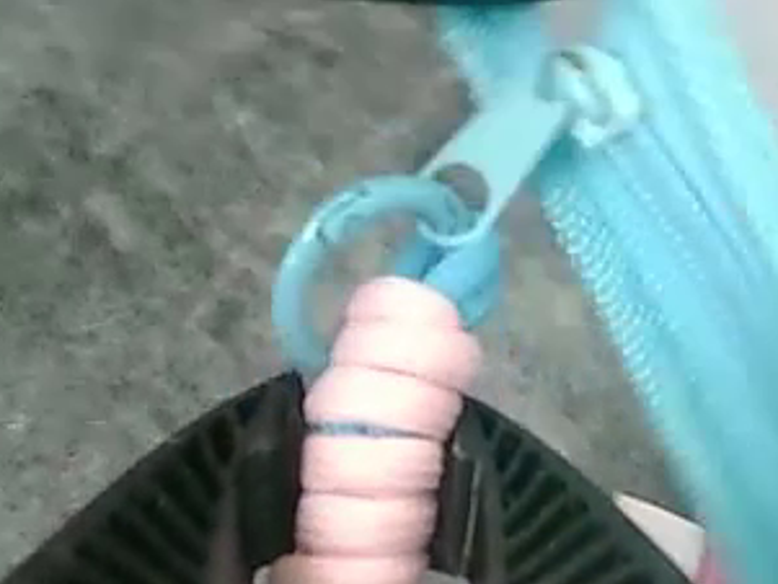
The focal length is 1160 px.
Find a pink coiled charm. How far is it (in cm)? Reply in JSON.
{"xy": [363, 466], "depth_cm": 12.4}
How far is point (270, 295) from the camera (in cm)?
23.5
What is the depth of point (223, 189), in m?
0.24
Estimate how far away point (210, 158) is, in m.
0.24
